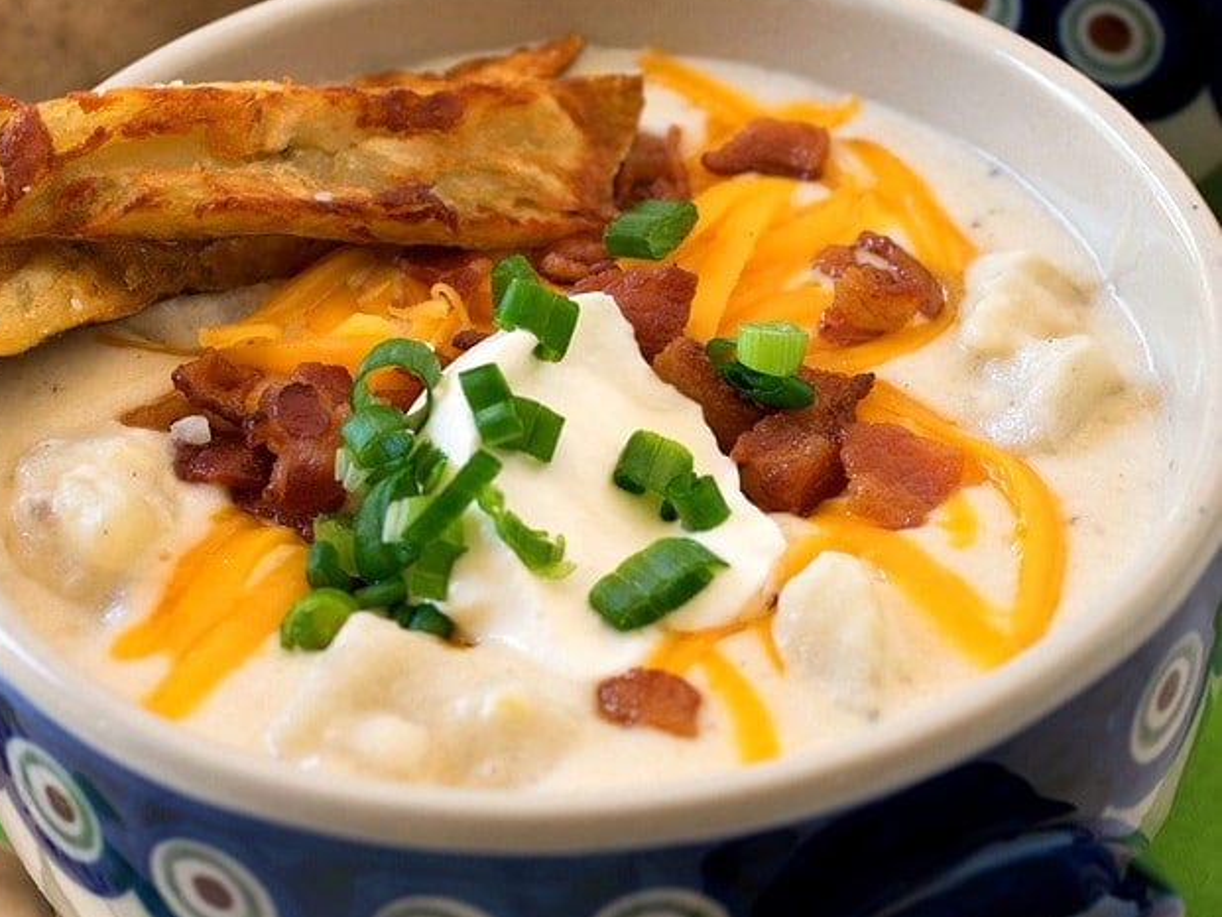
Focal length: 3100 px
Input: what is distance between the chopped green onion at pixel <654, 581> and the spot at pixel <16, 433>
Reply in plain English.
Output: My estimate is 3.0 inches.
Input: Along the viewing direction, how far away is the chopped green onion at pixel <654, 581>? Reply in plain English.
Output: That's 12.4 inches.
Input: Measure how far the spot at pixel <172, 394> and the spot at pixel <1006, 707> are from each other. Reply in plain English.
Output: Around 4.4 inches.
Input: At what distance from the camera does the spot at pixel <172, 394> appear? Reply in plain English.
Output: 13.8 inches or so.
